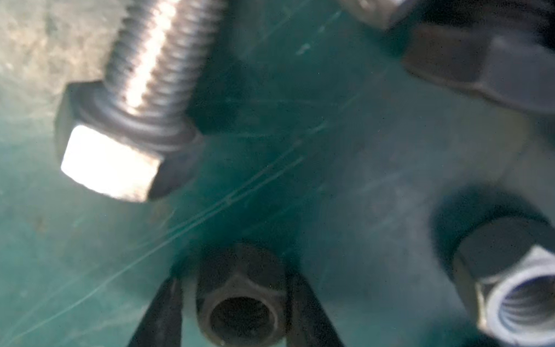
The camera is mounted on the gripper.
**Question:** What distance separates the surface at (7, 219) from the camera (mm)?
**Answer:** 84 millimetres.

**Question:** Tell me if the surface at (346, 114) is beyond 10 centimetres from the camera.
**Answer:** No.

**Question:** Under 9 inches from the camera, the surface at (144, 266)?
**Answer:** Yes.

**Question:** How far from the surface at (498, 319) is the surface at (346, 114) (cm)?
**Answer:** 5 centimetres.

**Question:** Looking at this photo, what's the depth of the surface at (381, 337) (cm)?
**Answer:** 11 centimetres.

